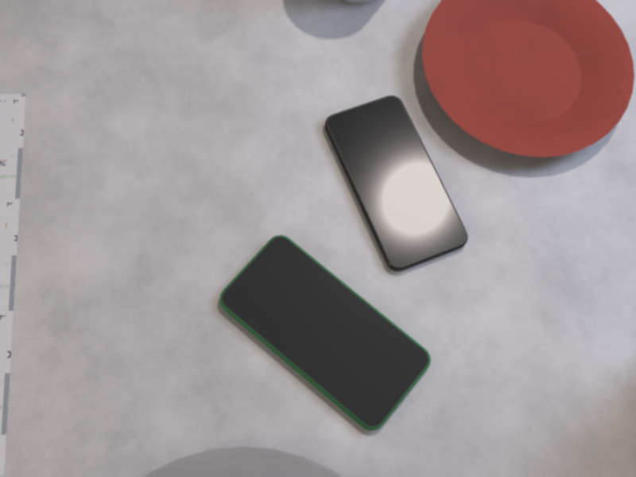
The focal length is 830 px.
1. Checking: how far is the plate located at (529, 71) from the phone located at (325, 331)? Tell me briefly.
Roughly 11.3 inches in a straight line.
2. Checking: how far is pixel (242, 446) from pixel (590, 226)? Tell me briefly.
Roughly 12.7 inches in a straight line.
3. Checking: how far is pixel (129, 211) from pixel (433, 50)? Tell me briefly.
Roughly 11.0 inches in a straight line.
4. Checking: how far is pixel (501, 12) from pixel (499, 126)? Tell me briefly.
Roughly 4.4 inches in a straight line.
5. Give the range difference of the plate located at (529, 71) relative to the phone located at (325, 331). Tell me briefly.
Roughly 3.7 inches.
